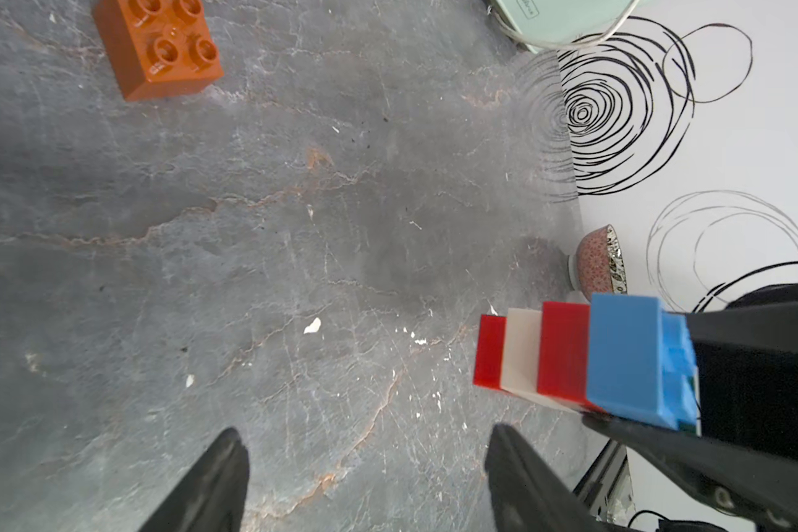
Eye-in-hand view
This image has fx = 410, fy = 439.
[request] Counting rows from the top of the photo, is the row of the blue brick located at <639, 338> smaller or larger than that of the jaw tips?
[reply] smaller
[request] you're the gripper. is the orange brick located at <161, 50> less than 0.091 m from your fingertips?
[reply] no
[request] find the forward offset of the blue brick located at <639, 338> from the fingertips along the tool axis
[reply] ~3.1 cm
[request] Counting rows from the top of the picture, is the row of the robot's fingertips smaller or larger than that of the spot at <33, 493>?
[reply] smaller
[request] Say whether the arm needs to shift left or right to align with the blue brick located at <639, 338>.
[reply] right
